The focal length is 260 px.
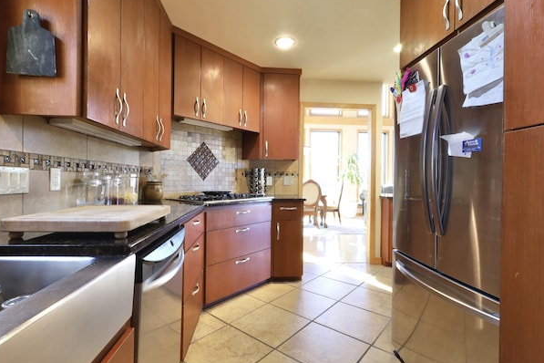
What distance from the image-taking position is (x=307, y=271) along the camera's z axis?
297cm

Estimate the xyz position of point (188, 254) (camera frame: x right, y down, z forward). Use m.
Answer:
(-0.51, 0.44, 1.57)

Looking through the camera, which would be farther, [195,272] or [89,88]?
[195,272]

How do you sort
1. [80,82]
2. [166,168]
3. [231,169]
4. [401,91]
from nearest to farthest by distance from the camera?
[80,82], [401,91], [166,168], [231,169]

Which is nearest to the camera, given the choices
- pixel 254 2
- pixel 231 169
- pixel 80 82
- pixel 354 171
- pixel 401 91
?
pixel 80 82

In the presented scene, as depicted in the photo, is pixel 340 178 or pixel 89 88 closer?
pixel 89 88

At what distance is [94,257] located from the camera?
2.34 ft

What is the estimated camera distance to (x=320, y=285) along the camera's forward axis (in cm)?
256

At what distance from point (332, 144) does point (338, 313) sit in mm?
6041

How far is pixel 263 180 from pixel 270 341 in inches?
67.4

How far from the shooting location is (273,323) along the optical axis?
187cm

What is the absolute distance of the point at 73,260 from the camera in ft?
2.33

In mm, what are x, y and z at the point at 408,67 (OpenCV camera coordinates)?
(807, -671, 1543)

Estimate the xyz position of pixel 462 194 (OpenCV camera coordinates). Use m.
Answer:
(0.82, 0.06, 1.12)

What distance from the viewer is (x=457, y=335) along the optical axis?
3.70 ft

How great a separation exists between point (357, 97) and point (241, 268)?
253cm

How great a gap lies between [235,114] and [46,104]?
1.76m

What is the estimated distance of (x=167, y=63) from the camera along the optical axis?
202 cm

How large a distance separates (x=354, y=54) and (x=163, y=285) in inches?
104

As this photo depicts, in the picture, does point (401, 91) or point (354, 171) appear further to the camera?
point (354, 171)

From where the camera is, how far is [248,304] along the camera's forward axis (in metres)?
2.16

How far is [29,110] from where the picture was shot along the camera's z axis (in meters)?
1.00

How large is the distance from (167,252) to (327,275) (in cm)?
221
